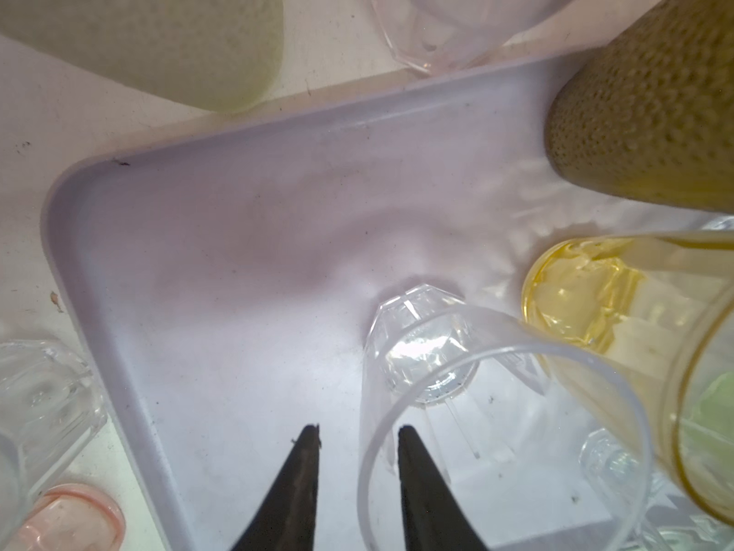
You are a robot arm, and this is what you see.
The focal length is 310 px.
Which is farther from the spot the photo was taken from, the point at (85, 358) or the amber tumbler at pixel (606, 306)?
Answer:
The point at (85, 358) lies farther out.
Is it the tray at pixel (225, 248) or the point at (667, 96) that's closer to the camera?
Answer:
The point at (667, 96) is the nearer one.
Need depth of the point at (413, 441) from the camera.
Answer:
Maybe 84mm.
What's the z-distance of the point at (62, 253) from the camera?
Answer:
137mm.
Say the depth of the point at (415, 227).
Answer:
It's about 158mm away.
